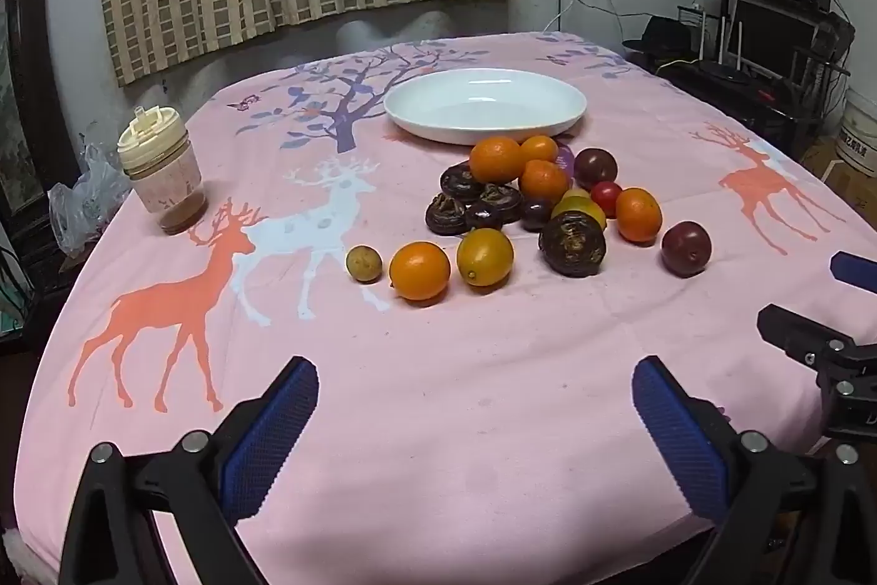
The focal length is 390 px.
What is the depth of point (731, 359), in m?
0.189
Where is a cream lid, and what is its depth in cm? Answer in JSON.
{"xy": [154, 131], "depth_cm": 26.2}
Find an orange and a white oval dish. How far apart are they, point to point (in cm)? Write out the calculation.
Orange: pixel (418, 269), depth ~ 23.6 cm
White oval dish: pixel (467, 106), depth ~ 50.2 cm
Offset across the image ~ 21.3 cm
Depth offset = 50.2 - 23.6 = 26.6 cm
Total distance = sqrt(offset across the image**2 + depth offset**2) = sqrt(21.3**2 + 26.6**2) = 34.1 cm
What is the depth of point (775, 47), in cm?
98.6
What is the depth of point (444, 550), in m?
0.129
